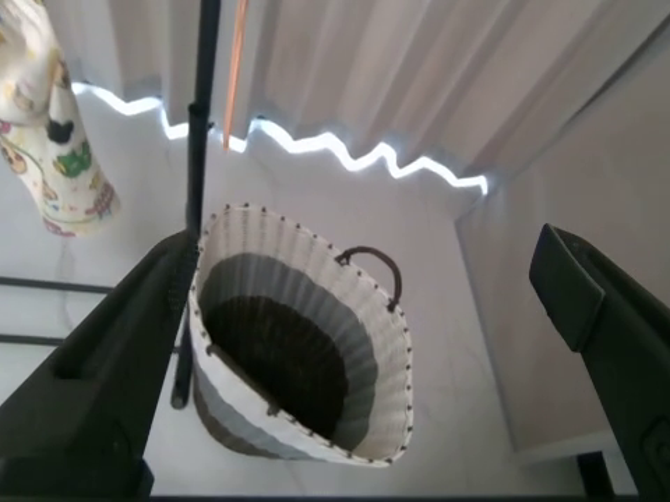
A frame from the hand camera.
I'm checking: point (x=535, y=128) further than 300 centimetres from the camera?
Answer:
No
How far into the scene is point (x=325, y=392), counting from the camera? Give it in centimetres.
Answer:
Maybe 107.0 centimetres.
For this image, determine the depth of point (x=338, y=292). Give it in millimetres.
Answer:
Depth: 956 millimetres.
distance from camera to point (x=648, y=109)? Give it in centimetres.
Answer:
Depth: 104.5 centimetres.
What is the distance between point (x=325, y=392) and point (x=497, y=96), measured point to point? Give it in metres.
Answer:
Just about 0.987 metres.
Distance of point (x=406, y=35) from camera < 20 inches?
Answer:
No
